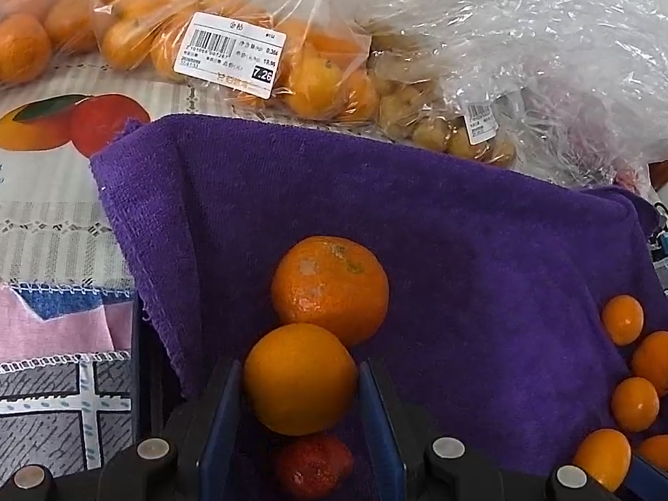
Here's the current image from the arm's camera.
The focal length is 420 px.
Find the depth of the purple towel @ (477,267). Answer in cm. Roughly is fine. 20 cm or so.
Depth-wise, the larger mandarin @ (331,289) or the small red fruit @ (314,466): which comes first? It looks like the small red fruit is nearer.
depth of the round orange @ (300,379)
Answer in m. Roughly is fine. I'd say 0.11 m.
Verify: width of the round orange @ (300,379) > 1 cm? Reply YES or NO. YES
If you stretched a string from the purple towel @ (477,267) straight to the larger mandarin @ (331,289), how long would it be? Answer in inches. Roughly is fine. About 4 in, straight-line.
